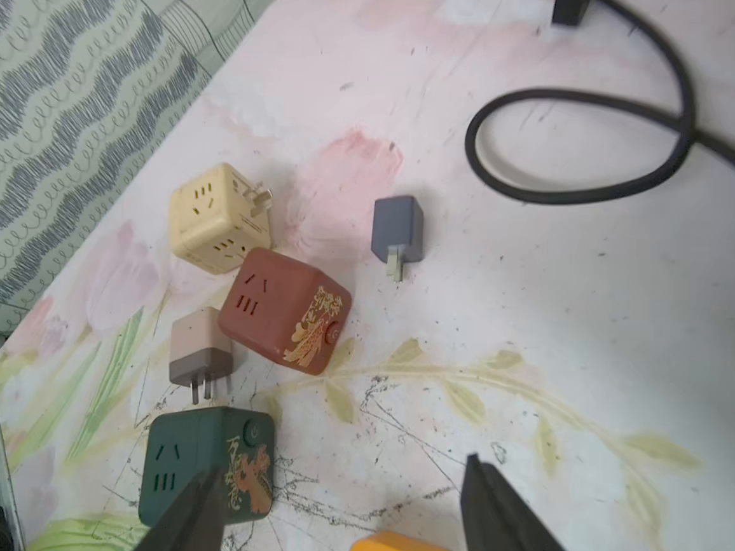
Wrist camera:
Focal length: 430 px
The forward offset of the brown adapter seen at (x=287, y=306) from the gripper's fingertips along the approach axis is 14.4 cm.
The camera is separated from the yellow plug seen at (x=219, y=204) by 30.8 cm.
For the fingers to line up with the brown adapter seen at (x=287, y=306), the hand should shift 3.1 cm to the left.
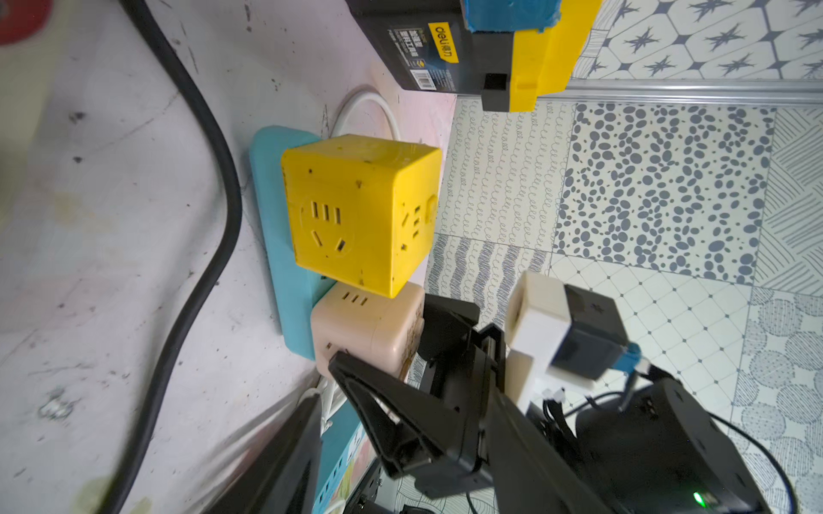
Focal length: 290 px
The forward offset of the yellow cube socket seen at (x=361, y=184) from the gripper's fingertips along the approach axis is 6.0 cm.
For the fingers to line up with the yellow cube socket seen at (x=361, y=184), the hand should shift 1.9 cm to the left.
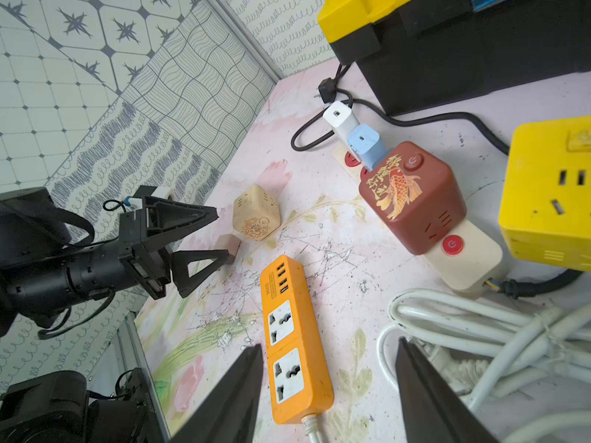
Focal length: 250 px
The forward offset of the white plug seen at (x=338, y=114) from the gripper's fingertips along the approach axis is 24.4 cm.
For the fingers to line up with the white plug seen at (x=338, y=114), the hand should shift 1.1 cm to the right.
